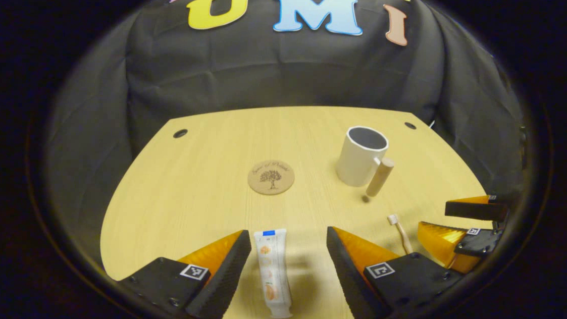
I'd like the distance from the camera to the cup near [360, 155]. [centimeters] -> 25.7 cm
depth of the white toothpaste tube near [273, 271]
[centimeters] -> 17.0 cm
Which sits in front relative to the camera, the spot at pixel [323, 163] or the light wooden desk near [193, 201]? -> The light wooden desk near [193, 201]
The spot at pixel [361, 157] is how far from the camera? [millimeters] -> 258 mm
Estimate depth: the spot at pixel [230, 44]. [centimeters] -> 52.3 cm
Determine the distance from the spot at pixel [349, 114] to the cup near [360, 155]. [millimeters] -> 414 mm
